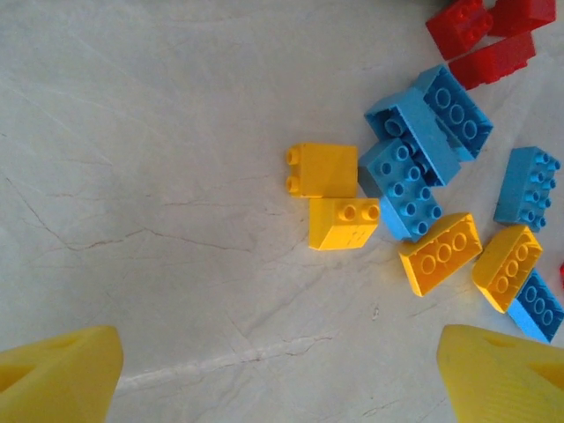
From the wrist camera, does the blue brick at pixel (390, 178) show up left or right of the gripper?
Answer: Pretty sure it's right.
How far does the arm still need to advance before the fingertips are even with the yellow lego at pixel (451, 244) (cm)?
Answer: I'd say 13.8 cm.
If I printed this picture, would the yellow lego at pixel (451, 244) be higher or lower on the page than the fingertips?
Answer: In the picture, the yellow lego at pixel (451, 244) appears higher than the fingertips.
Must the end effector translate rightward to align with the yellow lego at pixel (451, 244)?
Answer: yes
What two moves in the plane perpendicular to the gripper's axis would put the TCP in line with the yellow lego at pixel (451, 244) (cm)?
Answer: Go 12.1 cm right and 5.3 cm down.
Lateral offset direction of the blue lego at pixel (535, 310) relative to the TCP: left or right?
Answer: The blue lego at pixel (535, 310)? right.
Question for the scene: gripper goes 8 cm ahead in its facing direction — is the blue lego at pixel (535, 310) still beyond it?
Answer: yes
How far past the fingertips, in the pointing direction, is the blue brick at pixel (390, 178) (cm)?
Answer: Looks like 13.6 cm.
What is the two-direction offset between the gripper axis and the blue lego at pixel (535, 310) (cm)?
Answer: The gripper should go 20.8 cm right and 11.9 cm down.
